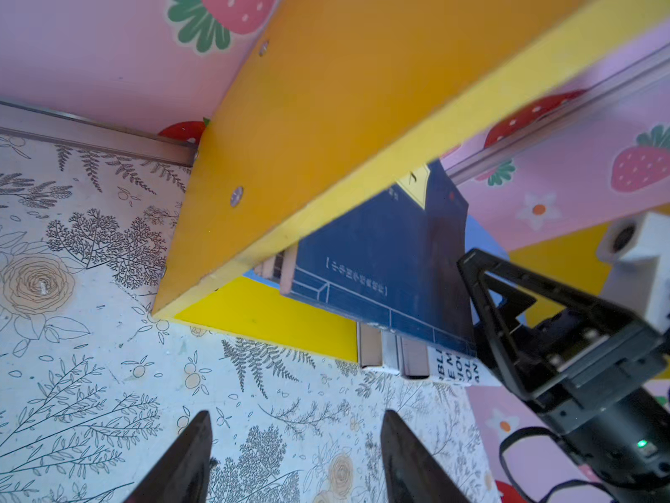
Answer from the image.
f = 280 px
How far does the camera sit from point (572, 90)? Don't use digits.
fifty centimetres
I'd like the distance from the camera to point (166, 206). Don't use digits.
twenty-five centimetres
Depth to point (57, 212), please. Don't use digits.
nineteen centimetres
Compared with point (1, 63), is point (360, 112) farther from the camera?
nope
